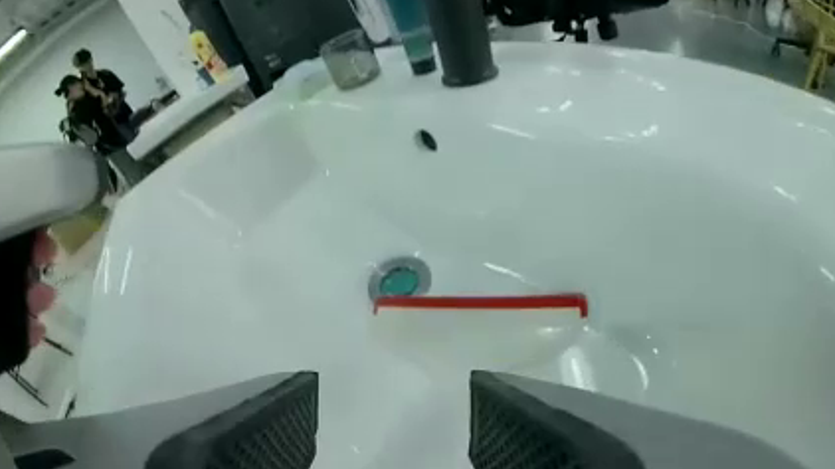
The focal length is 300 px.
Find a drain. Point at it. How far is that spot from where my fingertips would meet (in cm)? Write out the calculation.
Where the fingertips would meet: at (370, 367), depth ≈ 10.7 cm
Drain: at (404, 276), depth ≈ 27.0 cm
Forward = object depth - fingertip depth = 27.0 - 10.7 = 16.3 cm
Right of the fingertips ≈ 2.1 cm
Down from the fingertips ≈ -0.8 cm
Straight-line distance = √(forward² + right² + down²) = √(16.3² + 2.1² + (-0.8)²) = 16.5 cm
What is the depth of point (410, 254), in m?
0.28
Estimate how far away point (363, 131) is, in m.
0.27
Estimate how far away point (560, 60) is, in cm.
18.9
